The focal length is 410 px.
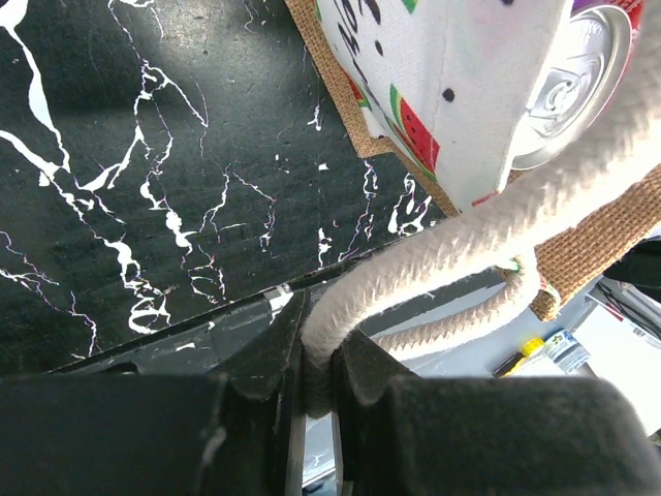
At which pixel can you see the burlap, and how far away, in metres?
[599, 242], 0.161 metres

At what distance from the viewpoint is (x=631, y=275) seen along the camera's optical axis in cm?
41.9

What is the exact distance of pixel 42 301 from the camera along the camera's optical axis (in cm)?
22.8

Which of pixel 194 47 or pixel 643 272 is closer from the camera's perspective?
pixel 194 47

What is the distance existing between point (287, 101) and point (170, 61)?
2.45 inches

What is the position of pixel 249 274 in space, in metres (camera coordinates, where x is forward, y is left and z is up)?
(0.293, 0.053, -0.017)

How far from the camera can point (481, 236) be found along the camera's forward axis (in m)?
0.070

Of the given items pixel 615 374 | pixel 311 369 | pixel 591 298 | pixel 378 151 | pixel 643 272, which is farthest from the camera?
pixel 615 374

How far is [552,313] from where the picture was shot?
163 millimetres

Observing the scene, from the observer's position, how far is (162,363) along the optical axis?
320 millimetres

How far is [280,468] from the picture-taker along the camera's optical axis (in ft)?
0.207

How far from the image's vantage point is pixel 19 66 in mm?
155

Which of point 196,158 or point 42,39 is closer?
point 42,39

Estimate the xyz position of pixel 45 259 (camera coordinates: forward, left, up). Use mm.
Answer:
(212, 147, -5)

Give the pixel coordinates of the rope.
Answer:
[464,242]

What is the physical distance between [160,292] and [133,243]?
0.154 ft

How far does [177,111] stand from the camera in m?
0.193

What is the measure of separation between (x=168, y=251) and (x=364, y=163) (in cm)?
13.7

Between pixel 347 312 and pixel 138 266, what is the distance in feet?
0.632
